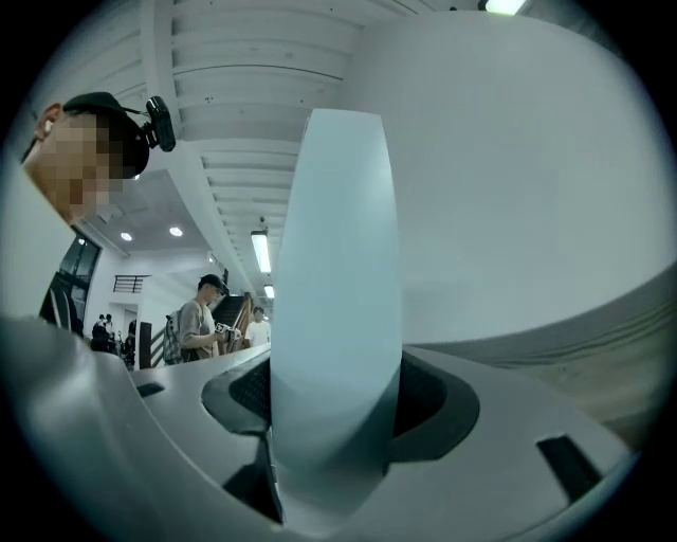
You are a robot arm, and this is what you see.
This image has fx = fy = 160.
Prompt: Estimate depth: the point at <257, 229>.
Response: 2.13 m

Prompt: Which of the point at <269, 224> and the point at <226, 192> is the camera farther from?
Response: the point at <269, 224>

Prompt: If you measured from the camera, how much farther would the point at <250, 253> be than the point at <257, 195>?
Response: 1.08 m

Prompt: Checking: how far is the point at <255, 137> from my camera right now?
Response: 0.93 m

Prompt: Tell me how far it is between the point at <250, 253> and the point at <257, 195>.
Response: 1.40 m

